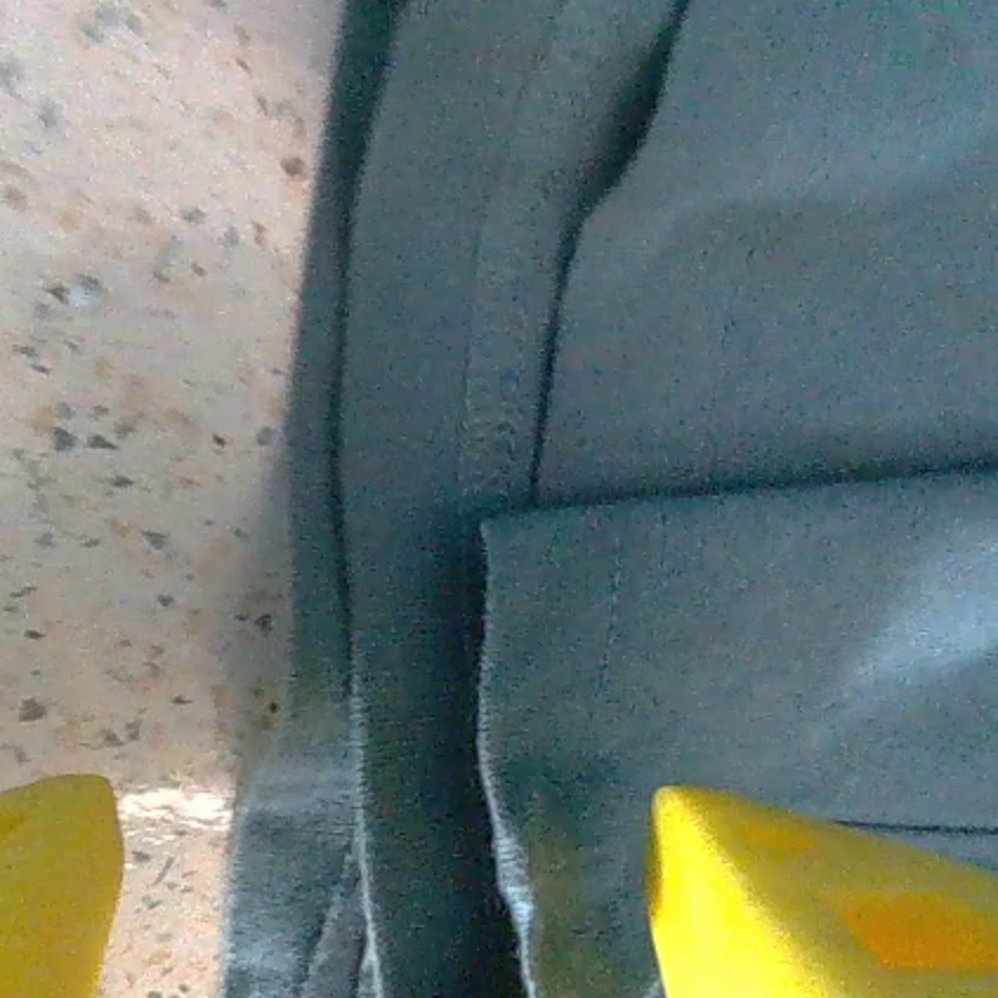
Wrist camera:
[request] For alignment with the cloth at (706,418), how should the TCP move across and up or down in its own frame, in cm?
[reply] right by 4.2 cm; up by 2.7 cm
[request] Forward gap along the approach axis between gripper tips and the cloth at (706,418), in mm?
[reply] approx. 45 mm
